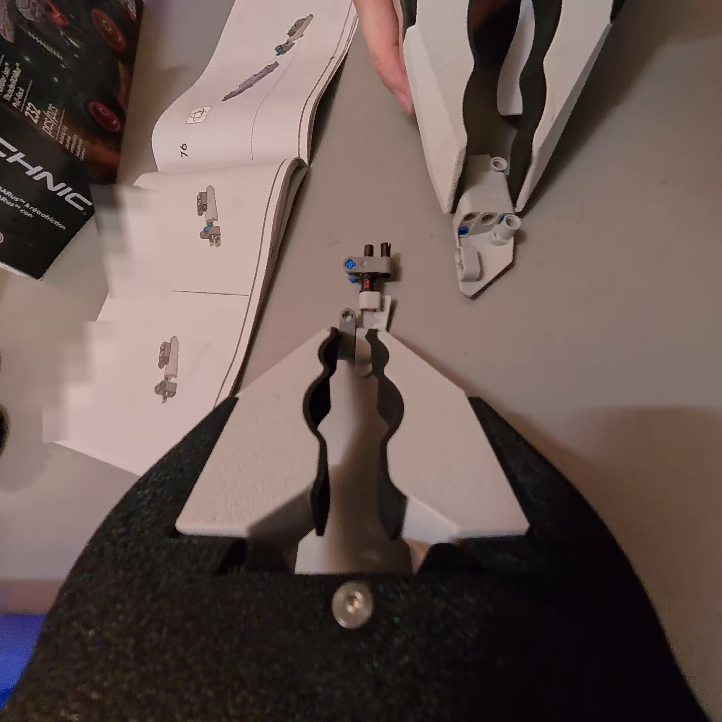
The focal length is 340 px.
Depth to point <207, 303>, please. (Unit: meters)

0.197 meters.

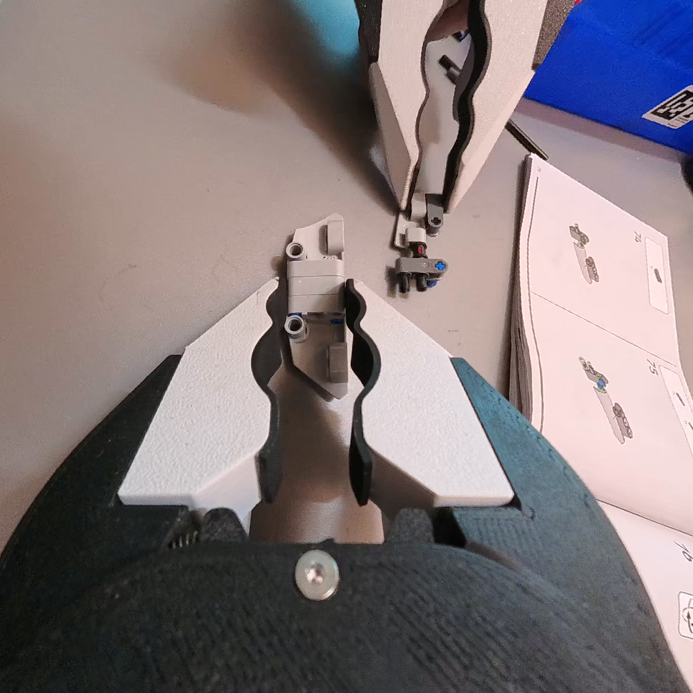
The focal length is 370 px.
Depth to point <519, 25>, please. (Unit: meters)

0.146 meters.

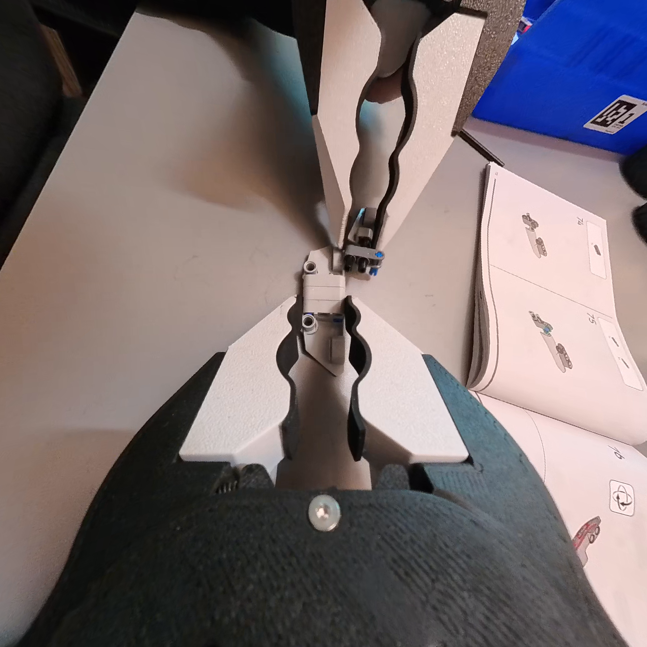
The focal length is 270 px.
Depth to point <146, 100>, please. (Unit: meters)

0.170 meters.

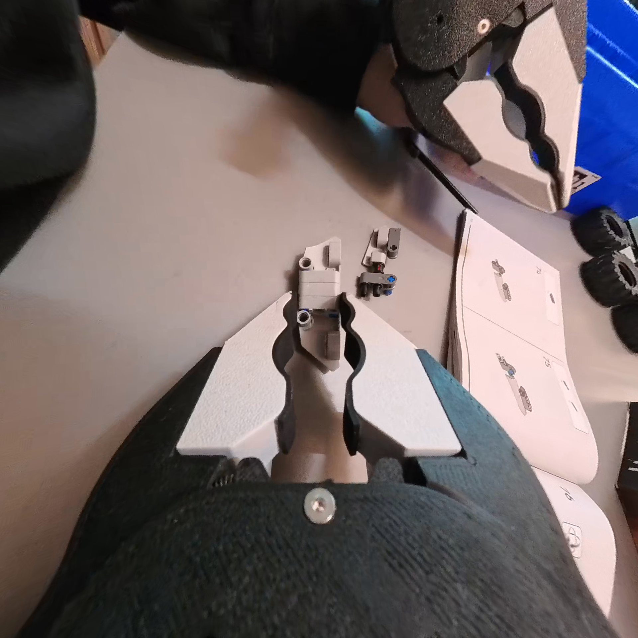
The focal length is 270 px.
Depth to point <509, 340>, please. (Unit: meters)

0.208 meters.

